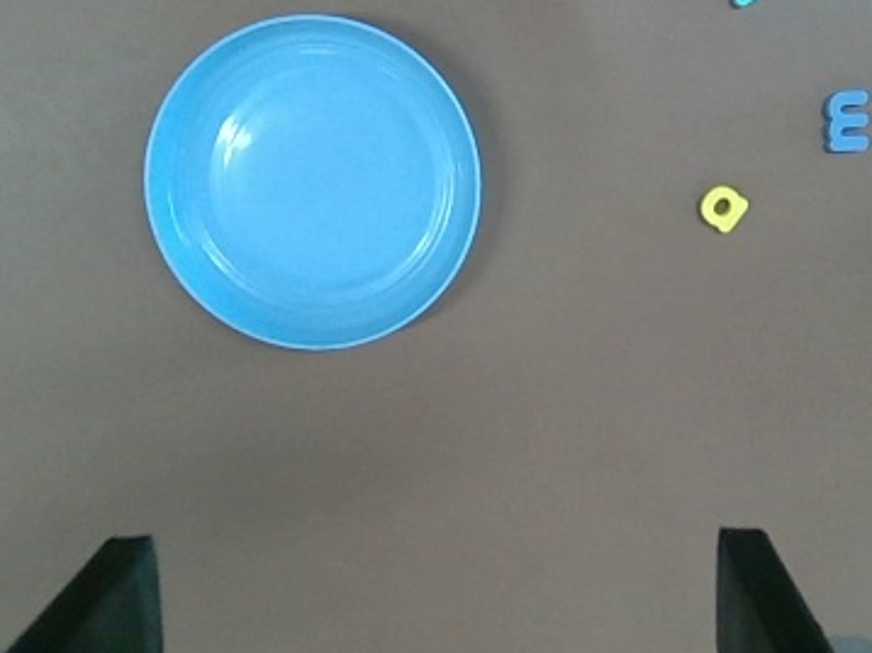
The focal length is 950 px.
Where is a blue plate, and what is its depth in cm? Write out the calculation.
Location: (315, 183)
Edges: (144, 182), (481, 182)
Apparent span = 481 - 144 = 337 px
Actual span ≈ 19.8 cm
Distance from the camera = focal length · actual span / apparent span = 950 · 19.8 / 337 = 55.8 cm
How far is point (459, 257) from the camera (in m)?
0.563
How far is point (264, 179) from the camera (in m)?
0.572
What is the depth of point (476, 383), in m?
0.595
